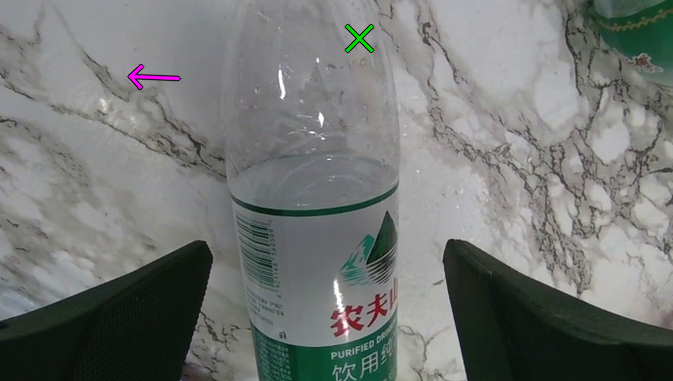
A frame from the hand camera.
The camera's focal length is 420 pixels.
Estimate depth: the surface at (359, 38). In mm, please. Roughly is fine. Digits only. 177
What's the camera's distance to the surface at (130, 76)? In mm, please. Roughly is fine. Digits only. 167
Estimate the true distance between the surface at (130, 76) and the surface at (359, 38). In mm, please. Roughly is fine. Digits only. 93
